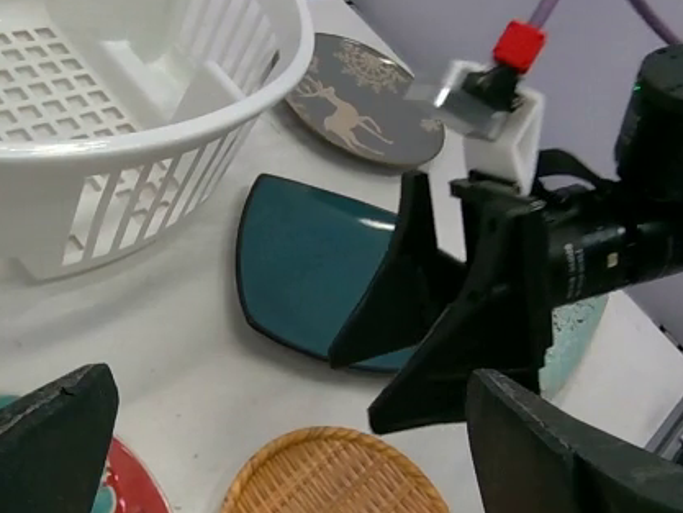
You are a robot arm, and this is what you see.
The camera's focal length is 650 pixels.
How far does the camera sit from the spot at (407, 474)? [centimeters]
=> 45.9 centimeters
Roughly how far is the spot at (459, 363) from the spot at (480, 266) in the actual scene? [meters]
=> 0.047 meters
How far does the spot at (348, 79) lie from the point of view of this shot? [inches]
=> 30.5 inches
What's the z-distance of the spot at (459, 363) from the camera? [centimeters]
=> 30.4 centimeters
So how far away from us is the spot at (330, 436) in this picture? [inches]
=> 17.7 inches
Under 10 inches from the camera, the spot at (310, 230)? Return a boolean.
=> False
